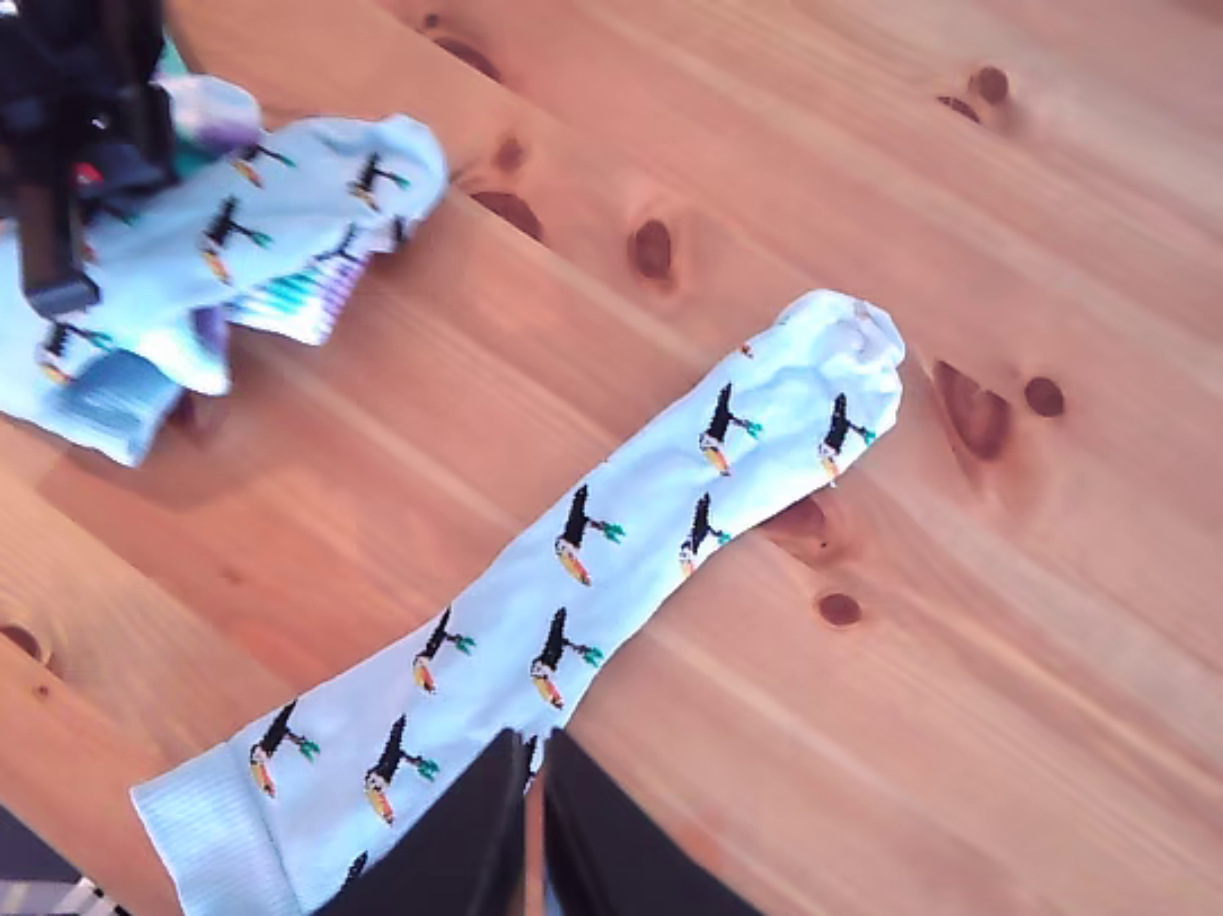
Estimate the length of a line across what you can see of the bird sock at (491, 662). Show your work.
Actual size ≈ 29.4 cm
Endpoints: (180, 892), (899, 362)
Size in the image = √((899 - 180)² + (892 - 362)²) = 893 px
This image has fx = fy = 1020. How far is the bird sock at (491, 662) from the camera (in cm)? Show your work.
Distance = focal length × actual size / size in the image = 1020 × 29.4 / 893 = 33.6 cm
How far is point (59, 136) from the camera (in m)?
0.284
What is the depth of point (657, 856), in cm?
9.6
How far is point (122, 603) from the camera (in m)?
0.354
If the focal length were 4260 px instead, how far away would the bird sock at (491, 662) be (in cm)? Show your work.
Distance = focal length × actual size / size in the image = 4260 × 29.4 / 893 = 140.3 cm
